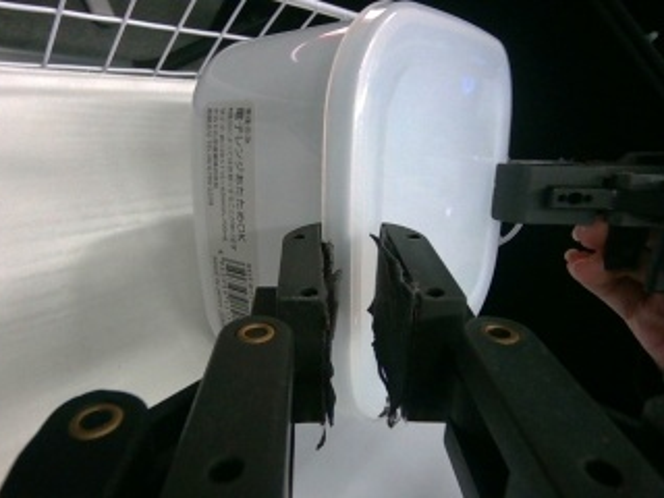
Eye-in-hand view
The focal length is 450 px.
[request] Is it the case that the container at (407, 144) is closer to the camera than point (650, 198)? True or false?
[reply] True
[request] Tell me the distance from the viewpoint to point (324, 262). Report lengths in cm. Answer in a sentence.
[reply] From where the picture was taken, point (324, 262) is about 10.4 cm away.
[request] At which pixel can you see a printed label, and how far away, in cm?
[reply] (229, 208), 16.0 cm
